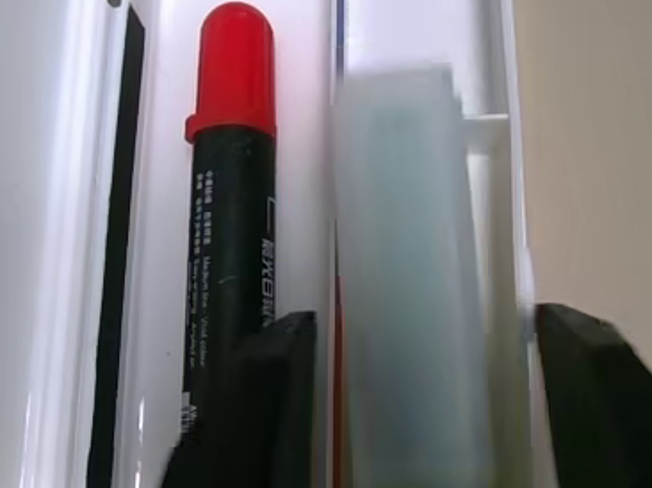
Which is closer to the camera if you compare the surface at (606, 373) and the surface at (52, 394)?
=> The surface at (606, 373)
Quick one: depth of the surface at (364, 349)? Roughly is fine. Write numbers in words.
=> Twelve centimetres
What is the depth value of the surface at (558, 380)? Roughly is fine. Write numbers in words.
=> Ten centimetres
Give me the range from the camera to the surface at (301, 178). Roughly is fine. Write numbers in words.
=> Sixteen centimetres
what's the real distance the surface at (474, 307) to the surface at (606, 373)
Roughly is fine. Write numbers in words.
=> Four centimetres
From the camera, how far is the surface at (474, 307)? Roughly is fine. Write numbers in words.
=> Thirteen centimetres
